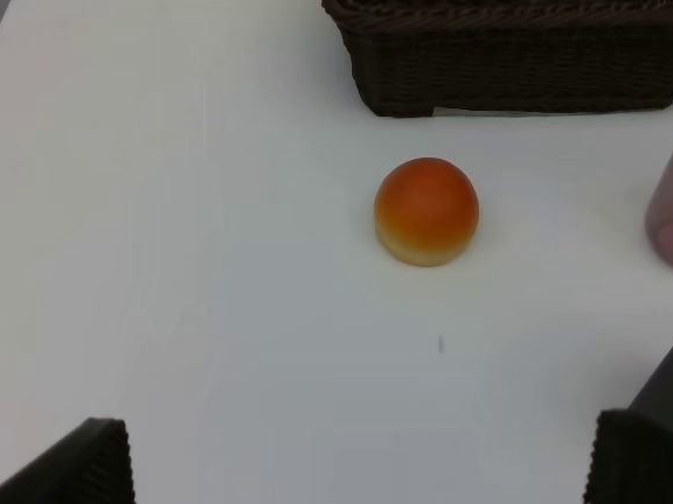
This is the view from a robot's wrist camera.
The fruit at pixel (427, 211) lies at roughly 424mm from the camera.
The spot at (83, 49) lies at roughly 572mm from the camera.
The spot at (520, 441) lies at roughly 386mm from the camera.
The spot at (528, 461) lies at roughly 379mm from the camera.
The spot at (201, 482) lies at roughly 371mm from the camera.
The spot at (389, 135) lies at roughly 521mm from the camera.
